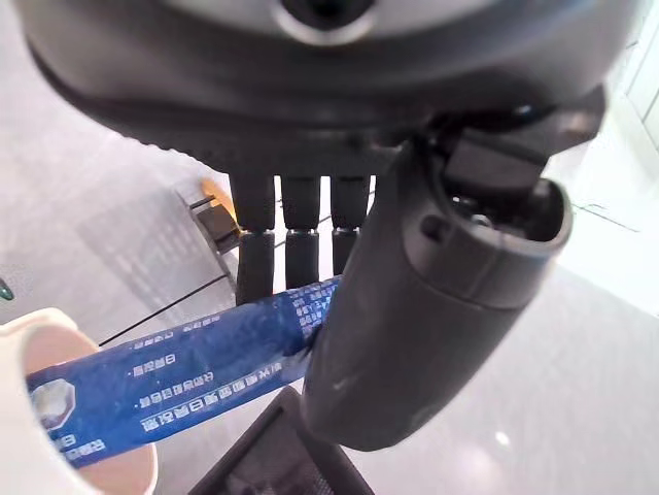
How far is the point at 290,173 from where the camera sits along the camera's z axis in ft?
0.285

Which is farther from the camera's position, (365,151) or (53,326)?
(53,326)

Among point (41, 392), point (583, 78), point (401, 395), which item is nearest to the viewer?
point (583, 78)

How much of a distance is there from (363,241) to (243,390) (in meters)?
0.070

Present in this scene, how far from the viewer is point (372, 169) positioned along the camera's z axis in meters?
0.086

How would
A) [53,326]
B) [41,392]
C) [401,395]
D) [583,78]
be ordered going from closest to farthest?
[583,78]
[401,395]
[41,392]
[53,326]

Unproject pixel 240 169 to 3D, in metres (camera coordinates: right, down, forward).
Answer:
(-0.025, -0.025, 0.086)

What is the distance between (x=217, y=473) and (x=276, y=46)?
0.566 metres

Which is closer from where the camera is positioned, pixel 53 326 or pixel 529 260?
pixel 529 260

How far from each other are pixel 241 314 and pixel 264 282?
0.072 feet

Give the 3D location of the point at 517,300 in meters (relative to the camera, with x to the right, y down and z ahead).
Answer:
(0.030, 0.006, 0.051)

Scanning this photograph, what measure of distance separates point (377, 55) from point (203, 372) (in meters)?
0.096

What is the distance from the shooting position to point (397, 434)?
0.074 meters

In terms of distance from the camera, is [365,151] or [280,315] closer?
[365,151]

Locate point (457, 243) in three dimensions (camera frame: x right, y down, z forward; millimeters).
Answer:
(19, -2, 48)

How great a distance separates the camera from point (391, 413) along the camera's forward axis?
0.230 feet

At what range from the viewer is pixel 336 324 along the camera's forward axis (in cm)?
7.2

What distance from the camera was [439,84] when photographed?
0.043 metres

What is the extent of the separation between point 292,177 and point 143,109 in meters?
0.075

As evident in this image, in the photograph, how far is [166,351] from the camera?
0.325 feet

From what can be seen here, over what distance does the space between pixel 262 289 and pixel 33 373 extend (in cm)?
7.3

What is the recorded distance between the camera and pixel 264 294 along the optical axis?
0.420 feet

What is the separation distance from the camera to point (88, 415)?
0.087 m
